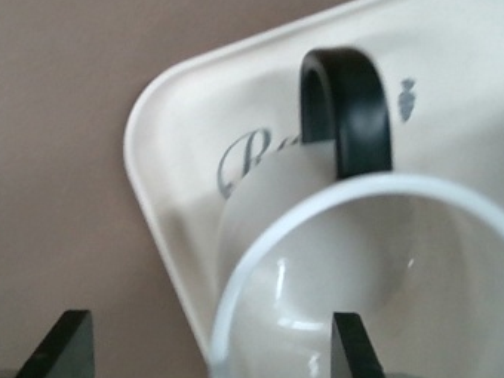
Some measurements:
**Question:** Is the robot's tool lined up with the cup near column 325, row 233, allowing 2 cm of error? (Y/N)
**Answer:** N.

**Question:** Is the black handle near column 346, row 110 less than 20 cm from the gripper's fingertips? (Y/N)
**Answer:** Y.

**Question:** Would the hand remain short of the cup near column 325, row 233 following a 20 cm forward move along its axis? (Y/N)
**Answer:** N.

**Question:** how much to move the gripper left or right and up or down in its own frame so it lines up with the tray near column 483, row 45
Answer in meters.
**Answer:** 0.105 m right and 0.094 m up.

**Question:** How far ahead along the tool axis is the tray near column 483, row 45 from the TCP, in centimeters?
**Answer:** Approx. 7.2 cm.

